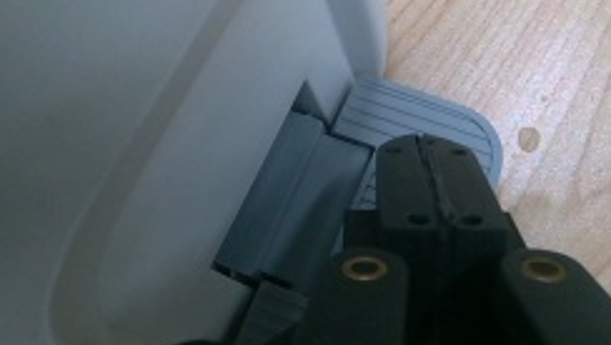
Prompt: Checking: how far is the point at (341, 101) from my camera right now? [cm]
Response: 11.7 cm

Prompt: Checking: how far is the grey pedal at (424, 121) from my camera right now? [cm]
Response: 10.1 cm

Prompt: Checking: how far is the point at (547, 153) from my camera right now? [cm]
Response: 11.7 cm

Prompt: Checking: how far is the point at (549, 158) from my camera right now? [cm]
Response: 11.7 cm

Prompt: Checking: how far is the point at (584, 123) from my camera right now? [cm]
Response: 11.8 cm

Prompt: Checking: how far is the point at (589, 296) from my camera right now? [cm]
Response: 6.1 cm

